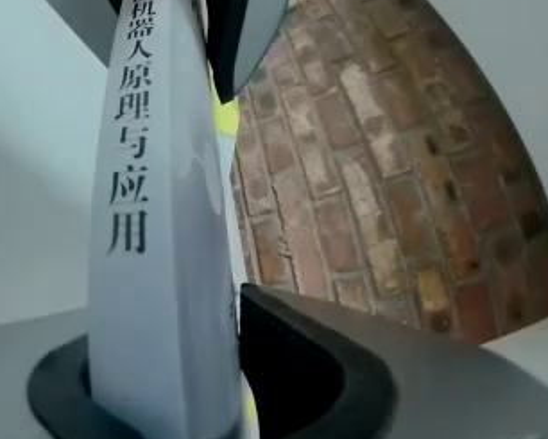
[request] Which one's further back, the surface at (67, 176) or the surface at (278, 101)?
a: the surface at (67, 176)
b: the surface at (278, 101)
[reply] b
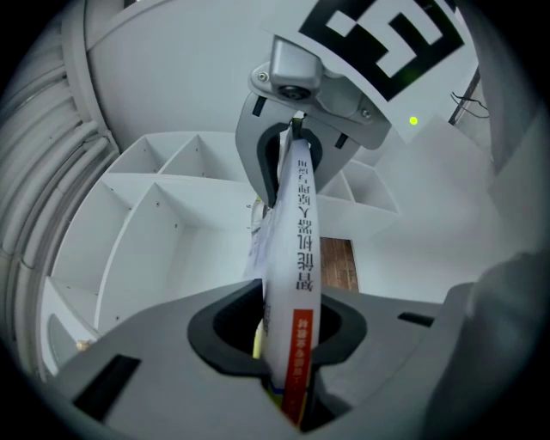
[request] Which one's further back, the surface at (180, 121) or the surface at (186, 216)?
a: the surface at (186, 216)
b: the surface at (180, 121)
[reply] b
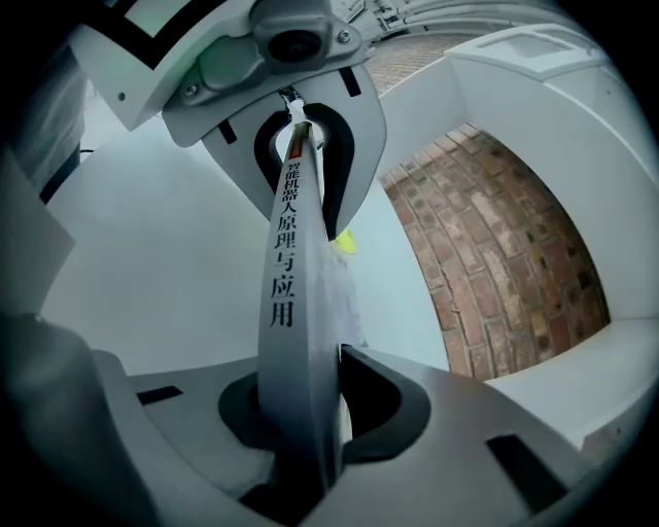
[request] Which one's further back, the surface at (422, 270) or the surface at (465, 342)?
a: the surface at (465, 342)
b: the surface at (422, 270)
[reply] b
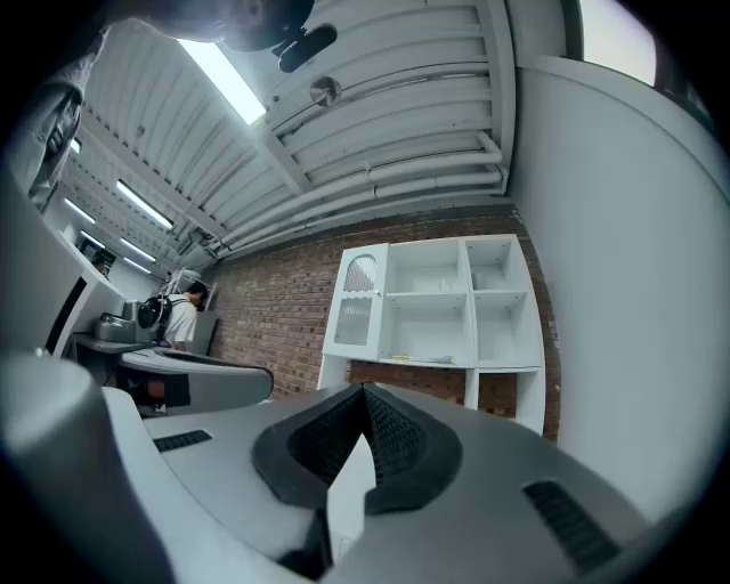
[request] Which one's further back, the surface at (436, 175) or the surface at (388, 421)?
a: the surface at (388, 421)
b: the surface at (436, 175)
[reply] b
